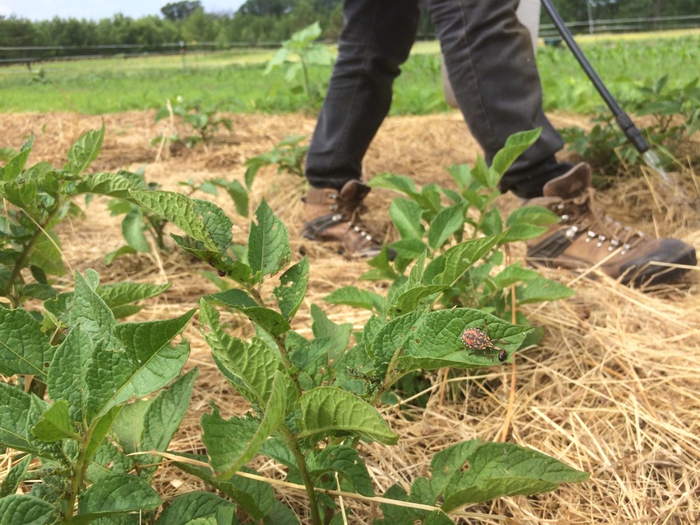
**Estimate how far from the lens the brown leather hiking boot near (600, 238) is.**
Maybe 132.0 cm.

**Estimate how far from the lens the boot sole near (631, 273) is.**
Maybe 127.5 cm.

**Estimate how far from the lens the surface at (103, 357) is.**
Maybe 64.8 cm.

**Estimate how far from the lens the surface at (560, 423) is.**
Maybe 93.8 cm.

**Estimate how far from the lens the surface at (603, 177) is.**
Maybe 178.9 cm.

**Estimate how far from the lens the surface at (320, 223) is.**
Maybe 154.7 cm.

